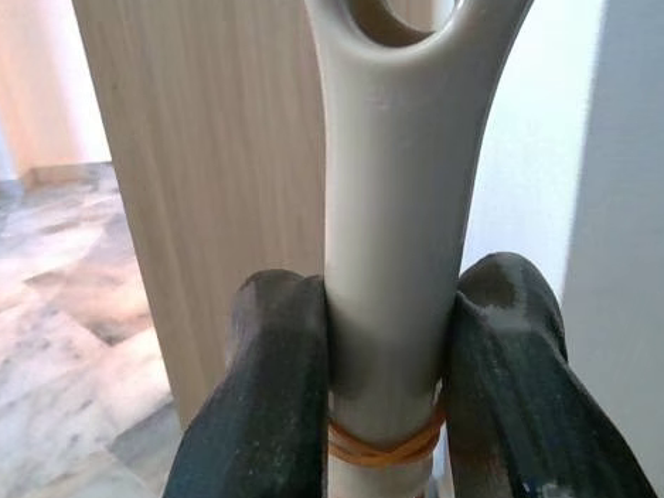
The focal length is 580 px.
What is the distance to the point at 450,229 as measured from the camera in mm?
77

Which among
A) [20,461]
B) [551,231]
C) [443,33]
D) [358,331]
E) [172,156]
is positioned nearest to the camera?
[443,33]

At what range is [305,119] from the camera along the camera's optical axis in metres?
0.80

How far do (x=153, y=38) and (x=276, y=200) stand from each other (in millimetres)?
266

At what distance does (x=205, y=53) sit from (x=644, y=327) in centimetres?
59.7

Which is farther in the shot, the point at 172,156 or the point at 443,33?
the point at 172,156

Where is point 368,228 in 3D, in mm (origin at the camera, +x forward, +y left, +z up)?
(78, -5, 3)

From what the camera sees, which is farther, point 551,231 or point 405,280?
point 551,231

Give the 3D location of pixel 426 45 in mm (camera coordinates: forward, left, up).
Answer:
(65, -11, 22)

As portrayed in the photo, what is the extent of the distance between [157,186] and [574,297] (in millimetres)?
616

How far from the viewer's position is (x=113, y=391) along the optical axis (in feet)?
4.42

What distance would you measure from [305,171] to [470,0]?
779mm

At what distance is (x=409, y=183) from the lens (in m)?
0.07

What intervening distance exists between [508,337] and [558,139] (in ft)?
1.20

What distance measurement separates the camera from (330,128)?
0.08 metres

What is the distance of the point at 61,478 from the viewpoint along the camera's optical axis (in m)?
1.12

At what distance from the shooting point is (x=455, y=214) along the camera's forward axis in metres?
0.08

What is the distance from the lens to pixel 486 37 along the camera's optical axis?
6.4 centimetres

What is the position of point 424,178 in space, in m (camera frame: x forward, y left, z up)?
(0.072, -0.011, 0.009)

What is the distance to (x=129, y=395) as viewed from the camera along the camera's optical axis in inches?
52.29

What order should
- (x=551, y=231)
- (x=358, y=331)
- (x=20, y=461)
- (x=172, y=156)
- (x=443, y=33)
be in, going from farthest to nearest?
(x=20, y=461)
(x=172, y=156)
(x=551, y=231)
(x=358, y=331)
(x=443, y=33)

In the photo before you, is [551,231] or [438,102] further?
[551,231]
